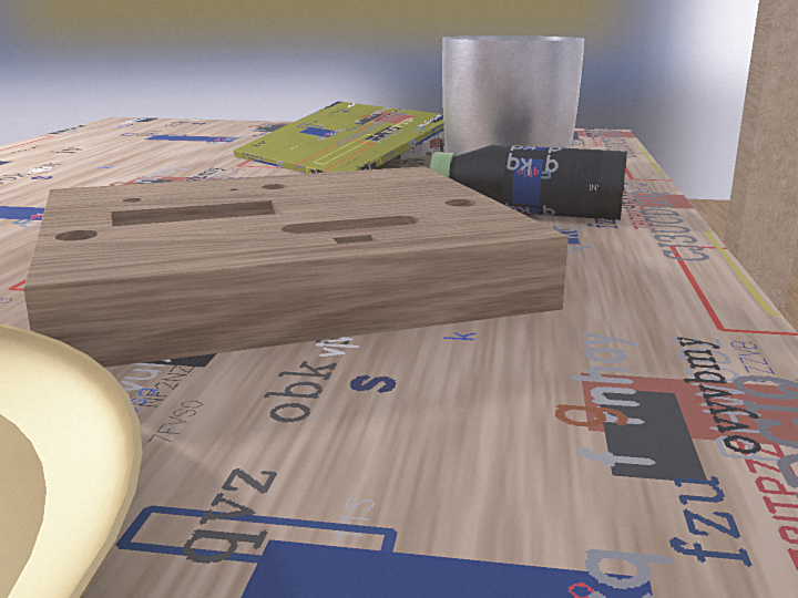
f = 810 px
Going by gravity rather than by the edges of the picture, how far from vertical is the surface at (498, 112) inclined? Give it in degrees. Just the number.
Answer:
3
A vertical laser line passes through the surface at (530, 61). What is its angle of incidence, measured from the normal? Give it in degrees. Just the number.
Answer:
89
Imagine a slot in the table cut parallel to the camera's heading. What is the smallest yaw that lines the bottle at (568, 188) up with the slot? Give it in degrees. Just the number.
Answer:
74
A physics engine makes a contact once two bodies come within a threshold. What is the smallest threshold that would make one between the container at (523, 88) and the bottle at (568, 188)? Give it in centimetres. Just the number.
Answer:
5.4
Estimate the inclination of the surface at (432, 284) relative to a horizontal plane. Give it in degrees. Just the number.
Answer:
90
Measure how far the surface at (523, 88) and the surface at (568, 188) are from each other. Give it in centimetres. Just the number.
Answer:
11.8
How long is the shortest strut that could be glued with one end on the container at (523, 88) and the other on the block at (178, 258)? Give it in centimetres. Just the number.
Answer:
11.5
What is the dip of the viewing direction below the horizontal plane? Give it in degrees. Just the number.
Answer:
20
